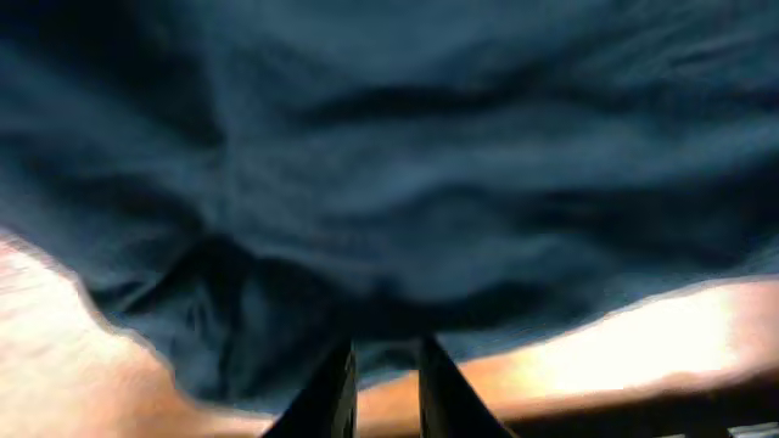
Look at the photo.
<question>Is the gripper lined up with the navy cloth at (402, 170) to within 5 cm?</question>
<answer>Yes</answer>
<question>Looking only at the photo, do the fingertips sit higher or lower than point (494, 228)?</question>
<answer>Lower</answer>
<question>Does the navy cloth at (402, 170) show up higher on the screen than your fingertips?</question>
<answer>Yes</answer>
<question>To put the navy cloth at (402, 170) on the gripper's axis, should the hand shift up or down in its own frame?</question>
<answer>Up</answer>
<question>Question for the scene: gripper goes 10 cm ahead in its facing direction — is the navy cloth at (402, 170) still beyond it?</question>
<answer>No</answer>
